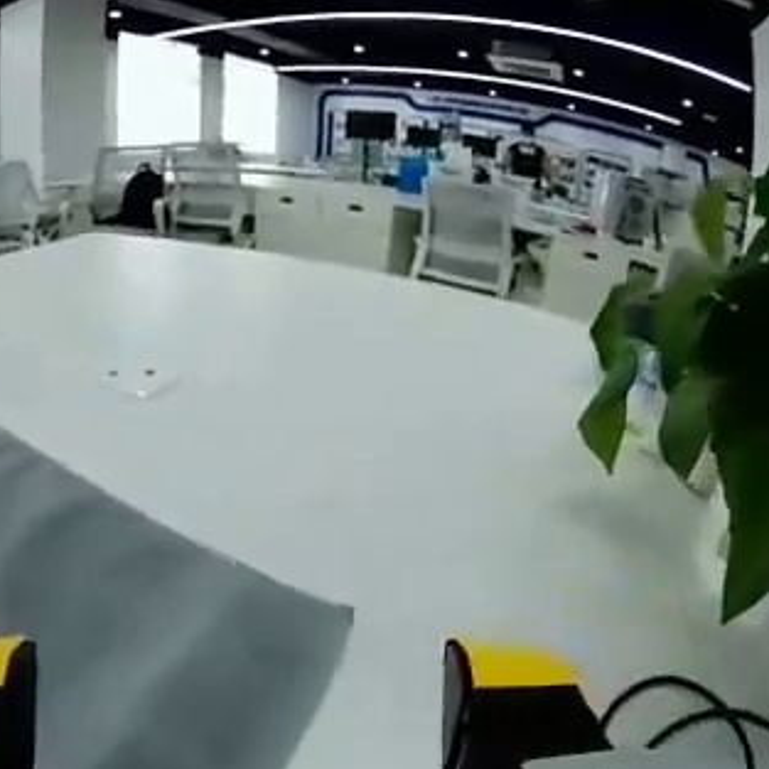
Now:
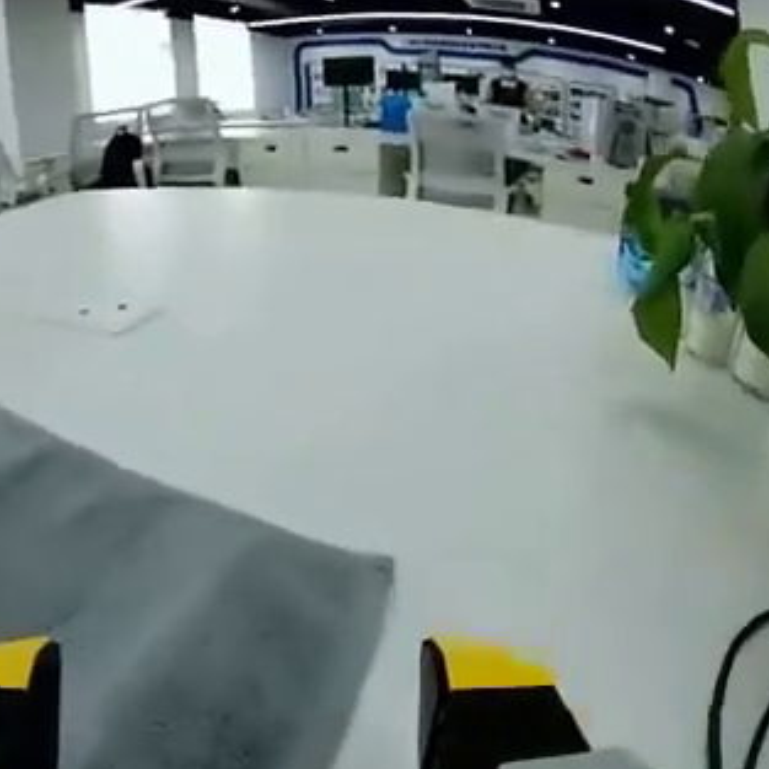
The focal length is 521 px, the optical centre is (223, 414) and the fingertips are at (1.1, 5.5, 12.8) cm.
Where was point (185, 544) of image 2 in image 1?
[194, 584]
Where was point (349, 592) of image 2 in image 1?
[318, 632]
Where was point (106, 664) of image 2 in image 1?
[128, 677]
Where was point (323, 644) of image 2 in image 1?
[294, 671]
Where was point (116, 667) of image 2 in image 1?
[136, 680]
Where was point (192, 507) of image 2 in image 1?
[203, 555]
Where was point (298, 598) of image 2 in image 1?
[280, 633]
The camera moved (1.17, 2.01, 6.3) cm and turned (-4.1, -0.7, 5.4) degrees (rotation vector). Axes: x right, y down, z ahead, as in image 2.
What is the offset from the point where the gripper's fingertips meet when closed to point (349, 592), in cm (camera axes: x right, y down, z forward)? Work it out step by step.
In image 1: (318, 632)
Lens distortion: too large to triangulate
Depth by eye ~ 17.2 cm
Right of the camera ~ 4.4 cm
Down from the camera ~ 6.3 cm
Offset = (right, down, depth) - fingertips = (4.4, 6.3, 17.2) - (1.1, 5.5, 12.8) = (3.3, 0.8, 4.4) cm
Between the fingers? no
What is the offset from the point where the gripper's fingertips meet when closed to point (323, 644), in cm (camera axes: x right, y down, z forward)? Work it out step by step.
In image 1: (294, 671)
Lens distortion: too large to triangulate
Depth by eye ~ 15.5 cm
Right of the camera ~ 3.2 cm
Down from the camera ~ 7.5 cm
Offset = (right, down, depth) - fingertips = (3.2, 7.5, 15.5) - (1.1, 5.5, 12.8) = (2.1, 2.0, 2.7) cm
Between the fingers? no
